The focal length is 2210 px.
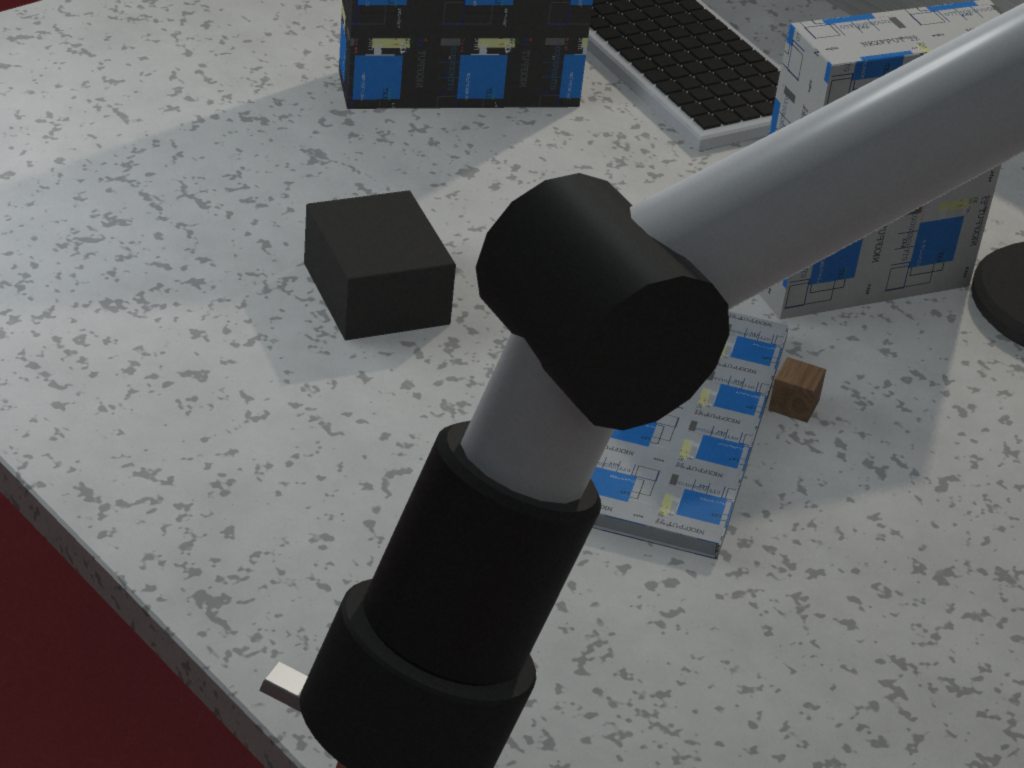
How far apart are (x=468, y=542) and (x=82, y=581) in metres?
1.493

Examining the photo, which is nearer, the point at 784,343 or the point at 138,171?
the point at 784,343

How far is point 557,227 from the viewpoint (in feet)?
2.502

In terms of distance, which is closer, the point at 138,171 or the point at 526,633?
the point at 526,633

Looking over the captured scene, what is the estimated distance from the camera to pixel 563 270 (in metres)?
0.751

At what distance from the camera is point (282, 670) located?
85.6 centimetres

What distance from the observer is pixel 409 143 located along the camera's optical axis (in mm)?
1720

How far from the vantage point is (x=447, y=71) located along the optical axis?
174.7 cm

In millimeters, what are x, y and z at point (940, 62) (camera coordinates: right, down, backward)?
(154, -116, -793)

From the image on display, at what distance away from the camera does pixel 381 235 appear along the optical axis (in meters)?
1.522

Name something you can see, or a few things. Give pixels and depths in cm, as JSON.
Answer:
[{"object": "box", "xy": [378, 264], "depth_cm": 149.3}]

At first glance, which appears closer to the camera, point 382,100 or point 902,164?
point 902,164

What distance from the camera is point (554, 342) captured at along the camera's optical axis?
749 mm

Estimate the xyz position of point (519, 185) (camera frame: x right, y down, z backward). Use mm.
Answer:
(6, -152, -1686)

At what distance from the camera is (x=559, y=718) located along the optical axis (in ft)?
4.084

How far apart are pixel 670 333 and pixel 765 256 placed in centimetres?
4.7

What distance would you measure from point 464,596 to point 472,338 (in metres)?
0.743

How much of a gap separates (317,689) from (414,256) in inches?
27.94
